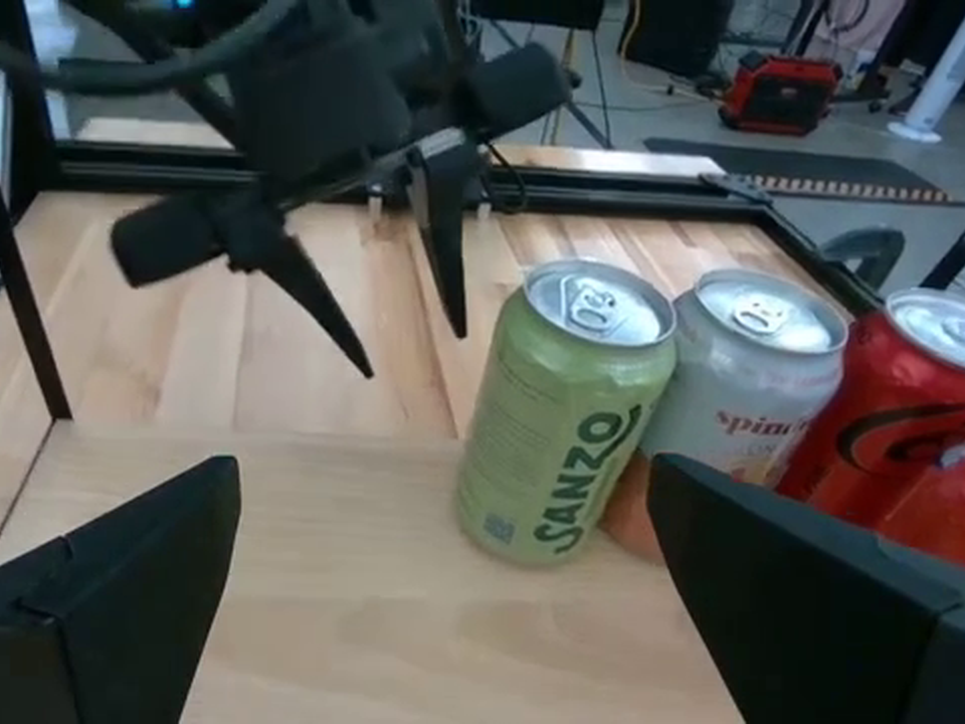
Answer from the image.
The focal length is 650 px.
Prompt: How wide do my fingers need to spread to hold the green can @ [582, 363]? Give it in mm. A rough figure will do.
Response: Approximately 63 millimeters

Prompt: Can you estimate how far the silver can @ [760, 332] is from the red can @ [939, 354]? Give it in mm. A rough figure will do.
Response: Approximately 61 millimeters

